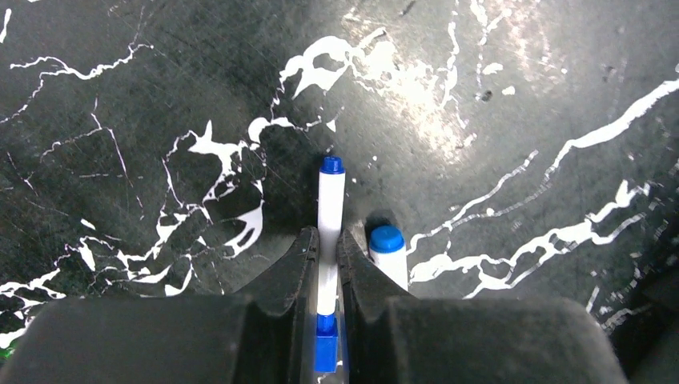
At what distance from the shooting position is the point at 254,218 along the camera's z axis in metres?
0.147

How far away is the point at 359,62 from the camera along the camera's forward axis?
126mm

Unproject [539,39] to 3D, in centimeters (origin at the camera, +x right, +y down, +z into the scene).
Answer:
(7.7, -5.8, 12.8)

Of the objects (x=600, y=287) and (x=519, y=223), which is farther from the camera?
(x=600, y=287)

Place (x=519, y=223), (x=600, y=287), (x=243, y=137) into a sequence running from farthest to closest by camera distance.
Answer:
(x=600, y=287) → (x=519, y=223) → (x=243, y=137)

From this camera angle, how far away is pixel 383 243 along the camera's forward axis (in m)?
0.151

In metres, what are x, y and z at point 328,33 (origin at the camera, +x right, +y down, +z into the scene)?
(-0.002, -0.057, 0.121)

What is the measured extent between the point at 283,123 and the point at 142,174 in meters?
0.059

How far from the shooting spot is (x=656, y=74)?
137mm

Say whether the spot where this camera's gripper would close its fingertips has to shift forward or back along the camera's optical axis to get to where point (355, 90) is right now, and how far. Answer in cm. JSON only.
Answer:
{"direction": "back", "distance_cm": 2.0}

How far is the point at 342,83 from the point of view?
0.421 ft

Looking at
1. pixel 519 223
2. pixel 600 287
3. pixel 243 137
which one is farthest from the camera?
pixel 600 287

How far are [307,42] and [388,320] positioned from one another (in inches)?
4.24

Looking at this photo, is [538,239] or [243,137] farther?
[538,239]

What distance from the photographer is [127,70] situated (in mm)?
120

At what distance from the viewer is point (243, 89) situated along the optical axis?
0.126 meters

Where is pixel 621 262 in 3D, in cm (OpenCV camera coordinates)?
(14.8, 3.4, 17.5)

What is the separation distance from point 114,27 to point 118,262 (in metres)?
0.095

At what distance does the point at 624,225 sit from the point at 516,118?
8.6cm

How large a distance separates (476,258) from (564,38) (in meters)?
0.099

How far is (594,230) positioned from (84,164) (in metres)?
0.227

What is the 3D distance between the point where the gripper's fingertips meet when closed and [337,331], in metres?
0.048

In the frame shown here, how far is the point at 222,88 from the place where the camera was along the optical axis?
125 millimetres

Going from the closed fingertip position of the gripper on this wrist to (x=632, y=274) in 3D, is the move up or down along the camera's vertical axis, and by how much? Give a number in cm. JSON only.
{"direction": "down", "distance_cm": 2.4}

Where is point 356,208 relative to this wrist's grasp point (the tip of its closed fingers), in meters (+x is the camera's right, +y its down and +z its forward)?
(0.013, -0.012, 0.000)

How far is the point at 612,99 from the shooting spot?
0.140m

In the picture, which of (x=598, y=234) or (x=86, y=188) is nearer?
(x=86, y=188)
